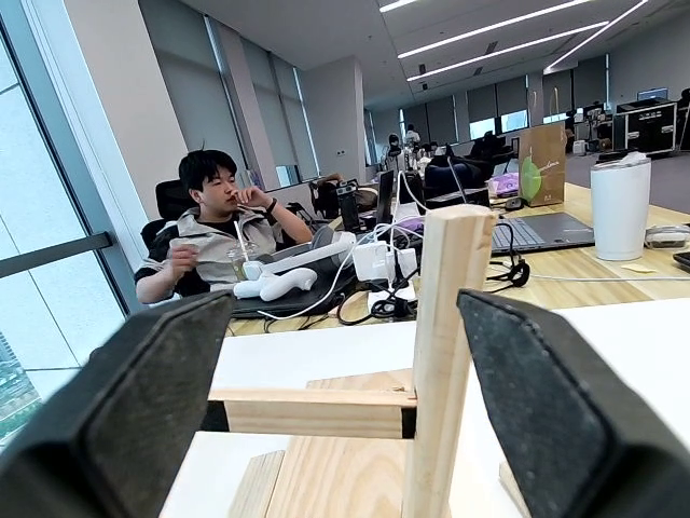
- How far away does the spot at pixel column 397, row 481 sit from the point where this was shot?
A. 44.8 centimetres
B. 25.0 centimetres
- B
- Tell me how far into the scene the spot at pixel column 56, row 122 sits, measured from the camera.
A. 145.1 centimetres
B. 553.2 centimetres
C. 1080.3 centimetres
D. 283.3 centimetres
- A
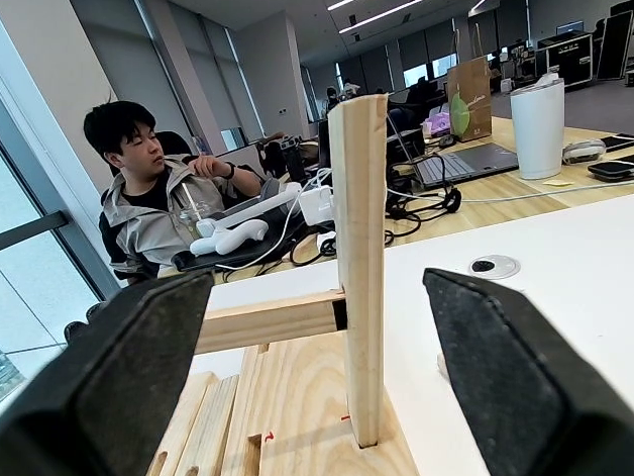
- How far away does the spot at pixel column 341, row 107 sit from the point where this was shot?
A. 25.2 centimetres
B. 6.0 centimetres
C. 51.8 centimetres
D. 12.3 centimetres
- D
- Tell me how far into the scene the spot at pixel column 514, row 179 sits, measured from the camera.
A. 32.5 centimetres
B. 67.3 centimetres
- B
